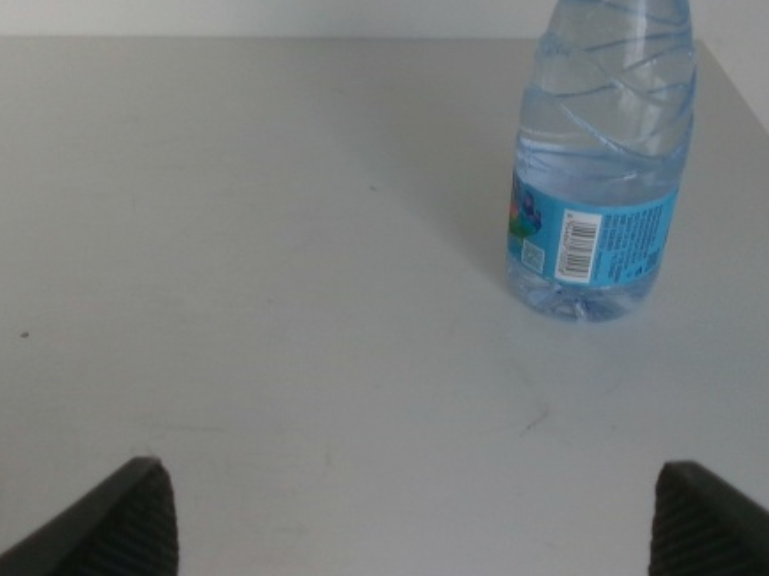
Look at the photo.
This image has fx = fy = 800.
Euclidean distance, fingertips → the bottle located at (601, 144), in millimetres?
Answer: 210 mm
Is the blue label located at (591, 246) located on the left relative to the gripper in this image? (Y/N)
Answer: N
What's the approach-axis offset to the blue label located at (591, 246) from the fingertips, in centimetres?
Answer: 20.0 cm
